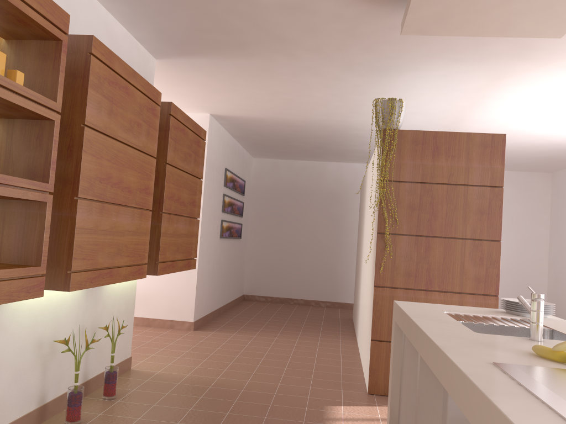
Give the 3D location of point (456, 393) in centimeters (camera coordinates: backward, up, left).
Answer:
(-131, -49, -46)

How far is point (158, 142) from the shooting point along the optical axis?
3380 millimetres

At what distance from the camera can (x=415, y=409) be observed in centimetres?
215

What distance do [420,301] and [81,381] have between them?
7.86 feet

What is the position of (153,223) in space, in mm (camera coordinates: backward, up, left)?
(-3347, -81, 885)

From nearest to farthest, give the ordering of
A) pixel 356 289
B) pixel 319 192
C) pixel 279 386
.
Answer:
1. pixel 279 386
2. pixel 356 289
3. pixel 319 192

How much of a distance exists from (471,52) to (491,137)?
2.13 feet

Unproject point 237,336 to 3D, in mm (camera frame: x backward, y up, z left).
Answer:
(-5411, -1376, 497)

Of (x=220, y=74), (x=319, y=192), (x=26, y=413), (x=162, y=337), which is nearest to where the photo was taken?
(x=26, y=413)

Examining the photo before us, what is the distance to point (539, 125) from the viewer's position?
17.1 feet

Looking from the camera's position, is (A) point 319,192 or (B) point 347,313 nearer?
(B) point 347,313

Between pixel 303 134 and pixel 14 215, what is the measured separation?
4.77 meters

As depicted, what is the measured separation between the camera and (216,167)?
6.14 m

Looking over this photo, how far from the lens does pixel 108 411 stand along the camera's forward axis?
2.95 meters

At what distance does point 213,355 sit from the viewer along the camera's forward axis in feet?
14.7

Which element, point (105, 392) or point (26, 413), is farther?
point (105, 392)

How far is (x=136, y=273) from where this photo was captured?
296 centimetres

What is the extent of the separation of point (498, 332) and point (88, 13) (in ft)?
9.31

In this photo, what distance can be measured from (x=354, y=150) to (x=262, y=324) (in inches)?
115

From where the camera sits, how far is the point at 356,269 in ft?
22.7

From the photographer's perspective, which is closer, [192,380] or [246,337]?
[192,380]

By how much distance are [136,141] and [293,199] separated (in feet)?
19.0

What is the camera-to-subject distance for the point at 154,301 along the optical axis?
5.62 meters
